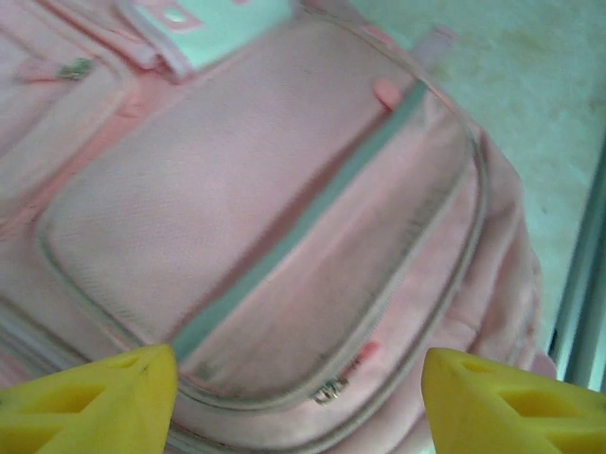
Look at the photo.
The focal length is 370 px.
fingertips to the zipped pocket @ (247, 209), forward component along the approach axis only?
About 0.088m

